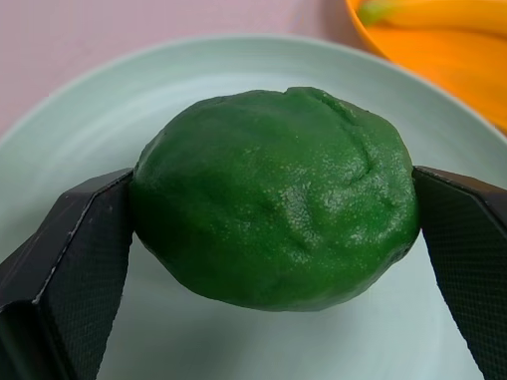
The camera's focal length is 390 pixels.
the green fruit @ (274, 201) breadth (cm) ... 7
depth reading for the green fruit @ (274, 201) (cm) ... 7
